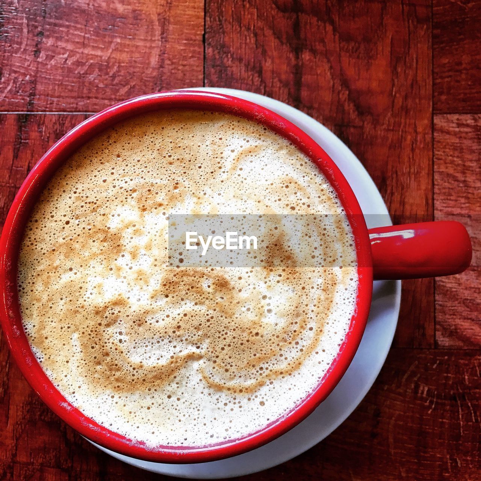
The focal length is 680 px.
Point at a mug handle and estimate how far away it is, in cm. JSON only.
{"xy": [420, 249], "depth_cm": 21.9}
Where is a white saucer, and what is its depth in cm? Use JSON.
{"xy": [366, 348], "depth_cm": 25.5}
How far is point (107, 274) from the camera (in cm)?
22.9
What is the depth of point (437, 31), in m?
0.288
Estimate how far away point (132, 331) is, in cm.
22.8
